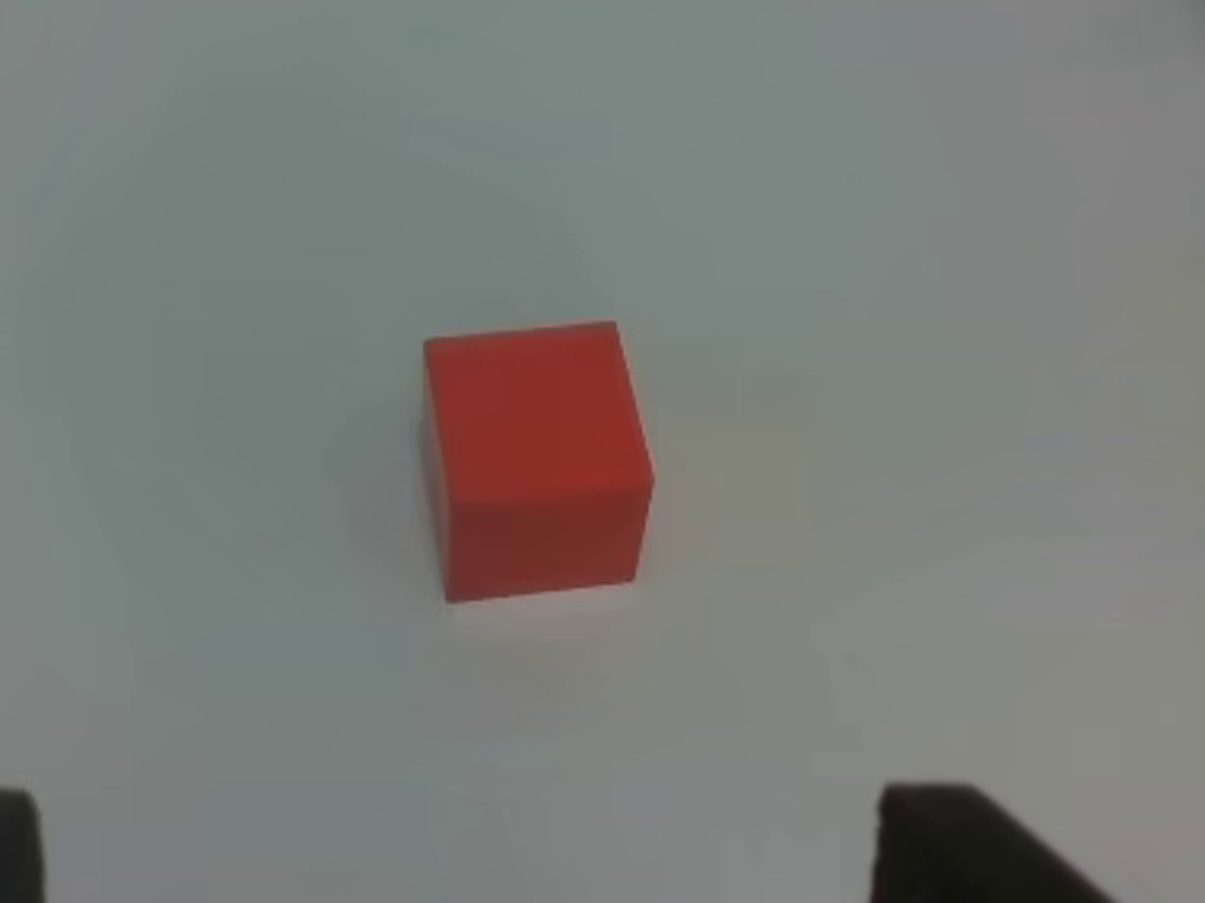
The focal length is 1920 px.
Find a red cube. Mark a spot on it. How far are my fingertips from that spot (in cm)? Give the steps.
Where the fingertips would meet: pixel (477, 850), depth ≈ 12.4 cm
Red cube: pixel (532, 459), depth ≈ 35.2 cm
Forward = object depth - fingertip depth = 35.2 - 12.4 = 22.8 cm
Right of the fingertips ≈ 1.6 cm
Down from the fingertips ≈ -1.6 cm
Total distance = √(forward² + right² + down²) = √(22.8² + 1.6² + (-1.6)²) = 22.9 cm
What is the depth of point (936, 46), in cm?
48.7
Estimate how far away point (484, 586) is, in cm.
37.5
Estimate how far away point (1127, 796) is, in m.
0.354
